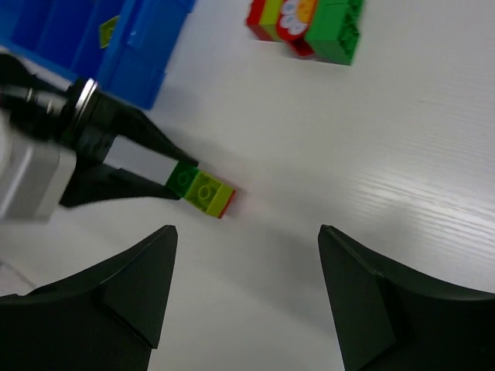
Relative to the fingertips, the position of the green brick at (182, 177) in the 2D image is higher.
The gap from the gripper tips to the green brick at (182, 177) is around 6.6 inches.
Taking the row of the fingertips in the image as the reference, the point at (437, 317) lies below it.
